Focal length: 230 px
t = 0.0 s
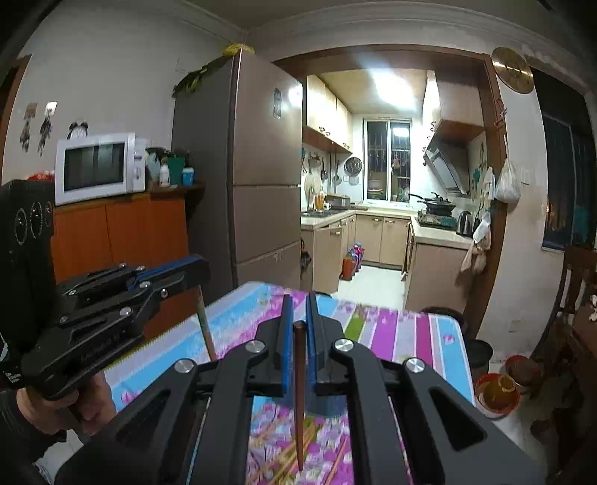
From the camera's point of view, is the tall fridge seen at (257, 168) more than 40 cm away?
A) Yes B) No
A) Yes

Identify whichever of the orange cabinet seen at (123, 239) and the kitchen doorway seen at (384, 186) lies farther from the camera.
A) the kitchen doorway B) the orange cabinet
A) the kitchen doorway

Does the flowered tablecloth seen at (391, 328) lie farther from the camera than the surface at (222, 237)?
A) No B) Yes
A) No

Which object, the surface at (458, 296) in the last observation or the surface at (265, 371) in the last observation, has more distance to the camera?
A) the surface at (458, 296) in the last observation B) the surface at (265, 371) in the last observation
A) the surface at (458, 296) in the last observation

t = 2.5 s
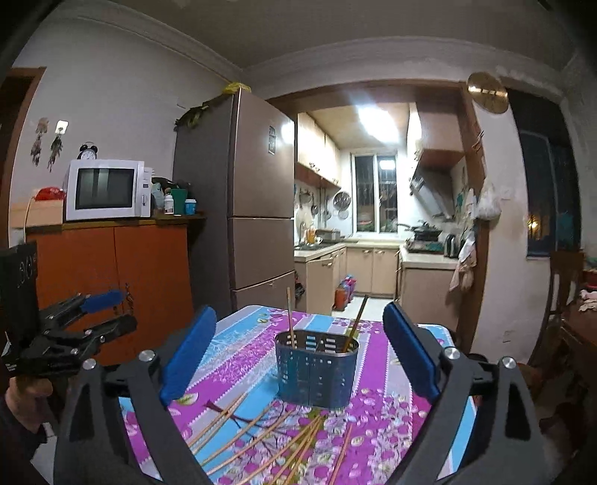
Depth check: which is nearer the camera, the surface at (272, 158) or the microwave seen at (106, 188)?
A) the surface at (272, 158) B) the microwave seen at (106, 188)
B) the microwave seen at (106, 188)

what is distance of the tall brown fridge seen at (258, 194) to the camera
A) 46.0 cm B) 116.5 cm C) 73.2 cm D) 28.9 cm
B) 116.5 cm

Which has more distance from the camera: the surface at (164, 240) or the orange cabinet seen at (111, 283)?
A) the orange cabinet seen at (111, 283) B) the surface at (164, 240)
B) the surface at (164, 240)

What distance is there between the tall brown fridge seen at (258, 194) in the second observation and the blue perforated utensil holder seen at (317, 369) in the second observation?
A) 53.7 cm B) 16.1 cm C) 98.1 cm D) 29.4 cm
C) 98.1 cm

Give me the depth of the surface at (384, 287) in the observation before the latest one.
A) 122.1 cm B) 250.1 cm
B) 250.1 cm

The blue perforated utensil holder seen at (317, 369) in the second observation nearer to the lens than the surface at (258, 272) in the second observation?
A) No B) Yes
B) Yes

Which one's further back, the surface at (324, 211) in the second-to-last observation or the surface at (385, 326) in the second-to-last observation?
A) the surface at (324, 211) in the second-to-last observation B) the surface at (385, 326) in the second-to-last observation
A) the surface at (324, 211) in the second-to-last observation

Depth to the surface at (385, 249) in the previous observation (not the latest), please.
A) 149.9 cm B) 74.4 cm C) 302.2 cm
C) 302.2 cm

